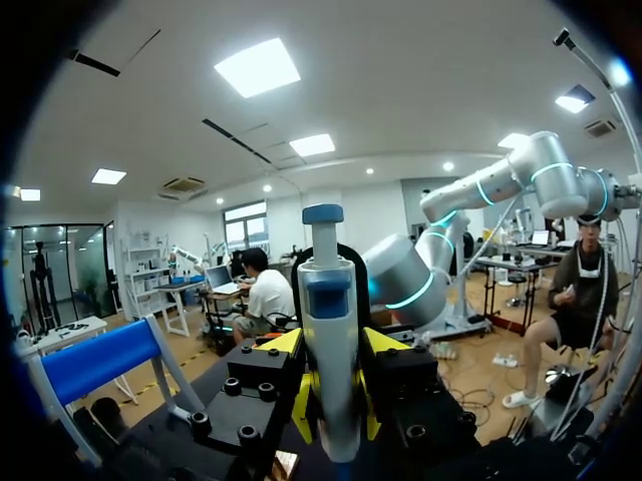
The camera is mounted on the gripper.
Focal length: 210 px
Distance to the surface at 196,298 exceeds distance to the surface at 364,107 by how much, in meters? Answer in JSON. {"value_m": 2.10}
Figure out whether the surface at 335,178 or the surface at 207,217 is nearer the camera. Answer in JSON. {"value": "surface at 335,178"}
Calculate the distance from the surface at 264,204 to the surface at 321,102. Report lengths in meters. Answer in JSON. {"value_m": 4.01}
